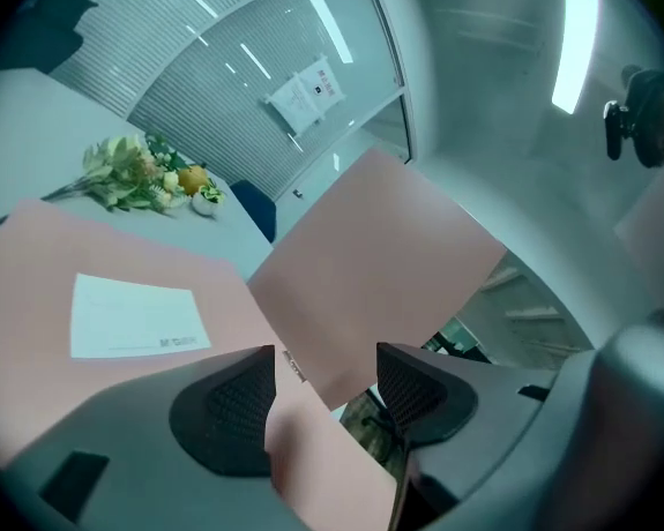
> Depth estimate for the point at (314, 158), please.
I'd say 1.237 meters.
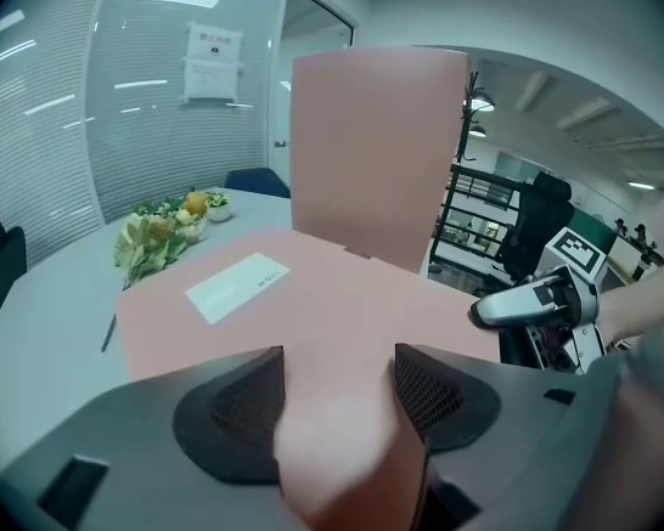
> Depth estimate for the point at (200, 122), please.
I'd say 0.755 meters.
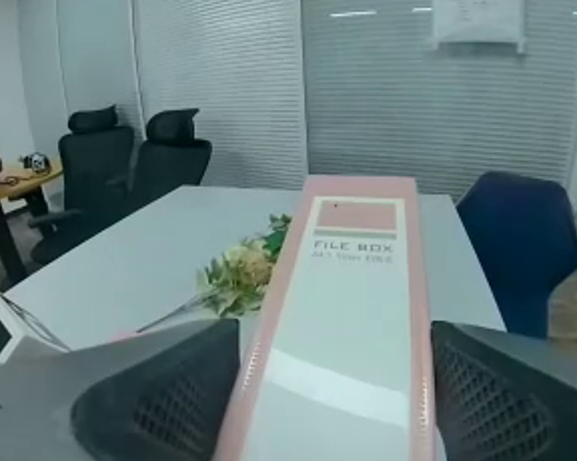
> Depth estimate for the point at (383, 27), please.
I'd say 0.923 meters.
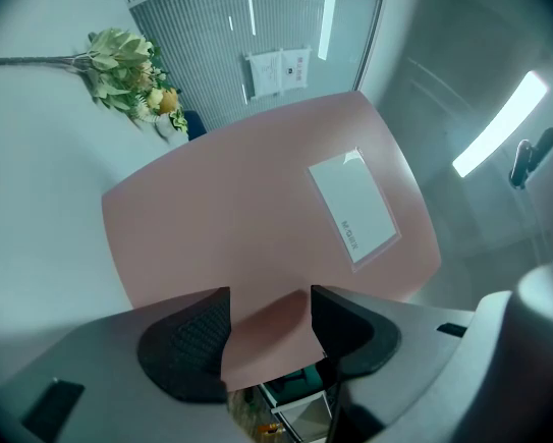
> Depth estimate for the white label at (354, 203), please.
I'd say 0.102 meters.
